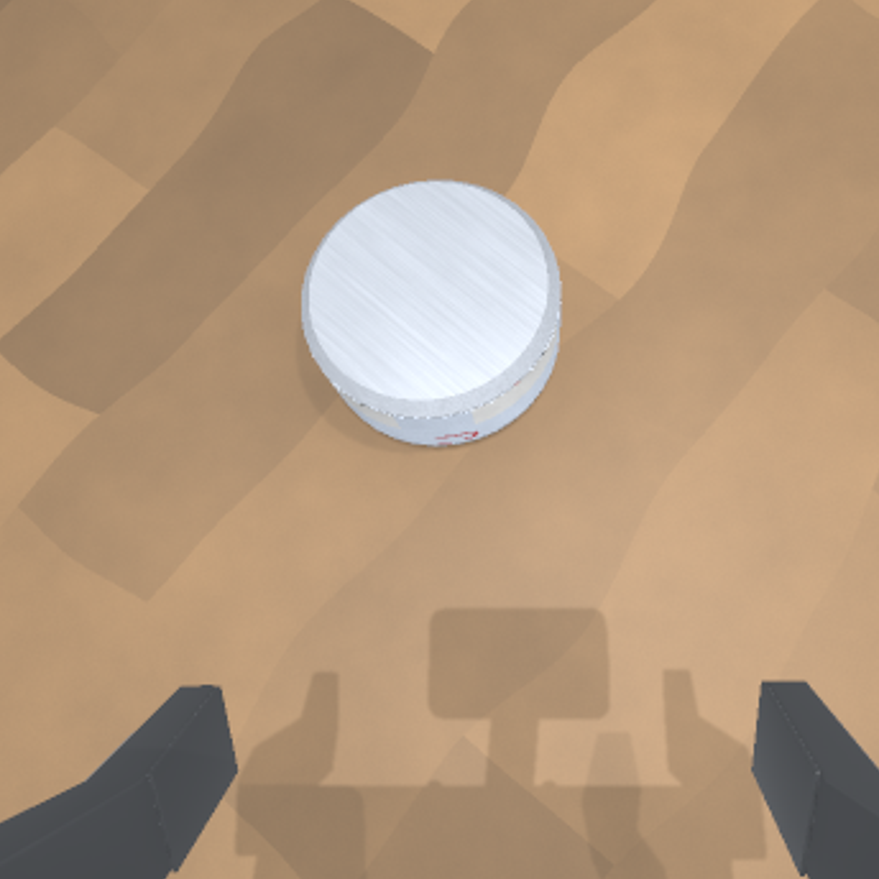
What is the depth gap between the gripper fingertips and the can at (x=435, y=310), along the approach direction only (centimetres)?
Around 11.0 centimetres to go.
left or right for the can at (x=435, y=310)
For the can at (x=435, y=310), it's left.
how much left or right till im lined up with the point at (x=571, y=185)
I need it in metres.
Estimate: 0.022 metres right.
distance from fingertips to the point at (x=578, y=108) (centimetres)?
roughly 24.6 centimetres
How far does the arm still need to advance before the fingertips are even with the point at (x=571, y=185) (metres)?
Looks like 0.176 metres.
